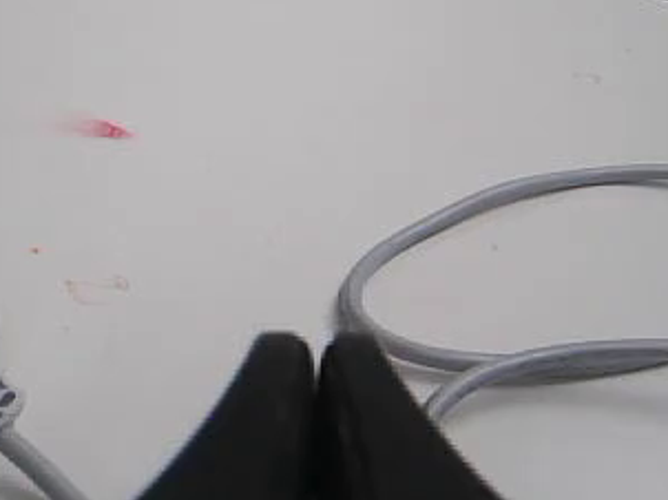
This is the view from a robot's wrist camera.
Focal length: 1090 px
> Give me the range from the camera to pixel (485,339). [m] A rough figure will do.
about 0.41 meters
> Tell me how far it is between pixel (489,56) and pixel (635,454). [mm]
about 262 millimeters
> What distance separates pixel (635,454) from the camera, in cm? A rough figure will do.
about 38 centimeters
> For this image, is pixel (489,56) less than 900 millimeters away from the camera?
yes
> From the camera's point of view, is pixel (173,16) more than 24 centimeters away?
yes
